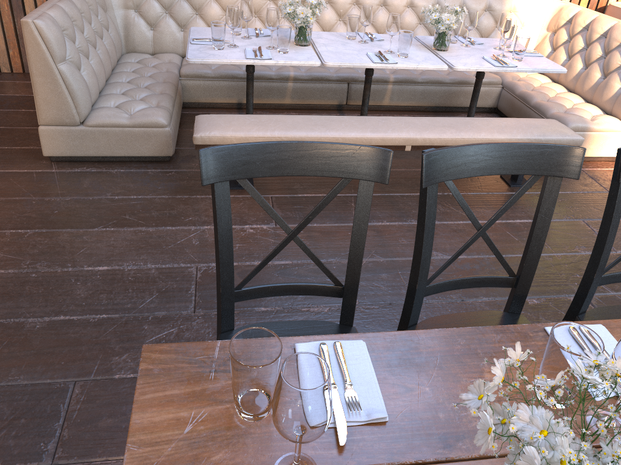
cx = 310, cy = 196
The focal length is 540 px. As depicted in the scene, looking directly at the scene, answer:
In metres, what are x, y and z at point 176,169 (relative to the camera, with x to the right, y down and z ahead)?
(-0.83, -0.17, 3.33)

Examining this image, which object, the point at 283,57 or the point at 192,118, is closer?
the point at 283,57

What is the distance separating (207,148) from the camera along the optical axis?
4.17ft

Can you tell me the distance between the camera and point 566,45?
4519mm

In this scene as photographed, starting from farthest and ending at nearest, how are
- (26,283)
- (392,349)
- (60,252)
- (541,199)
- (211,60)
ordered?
(211,60)
(60,252)
(26,283)
(541,199)
(392,349)

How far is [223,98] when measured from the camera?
4193mm

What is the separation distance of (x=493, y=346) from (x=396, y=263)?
1.46 metres

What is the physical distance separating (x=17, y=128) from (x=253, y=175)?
3.01 metres

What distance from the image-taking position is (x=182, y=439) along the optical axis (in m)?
0.93

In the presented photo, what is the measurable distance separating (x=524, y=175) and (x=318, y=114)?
1.63 meters

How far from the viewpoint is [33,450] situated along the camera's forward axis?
166 centimetres

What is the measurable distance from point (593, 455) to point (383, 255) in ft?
6.34

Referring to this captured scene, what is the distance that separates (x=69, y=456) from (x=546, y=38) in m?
4.75

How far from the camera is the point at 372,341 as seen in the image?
3.82 feet

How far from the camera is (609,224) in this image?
1.56 m

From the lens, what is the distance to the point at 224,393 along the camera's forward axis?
1.02 meters

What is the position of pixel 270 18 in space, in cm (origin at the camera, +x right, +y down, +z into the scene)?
(-25, -109, 327)

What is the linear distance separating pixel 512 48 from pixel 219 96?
2.21 m

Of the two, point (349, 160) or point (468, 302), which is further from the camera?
point (468, 302)

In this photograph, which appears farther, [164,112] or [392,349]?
[164,112]

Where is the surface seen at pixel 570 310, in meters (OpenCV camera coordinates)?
(0.84, 0.37, 1.73)

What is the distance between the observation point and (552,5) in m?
4.78

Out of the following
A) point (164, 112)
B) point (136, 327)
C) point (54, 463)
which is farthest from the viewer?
point (164, 112)
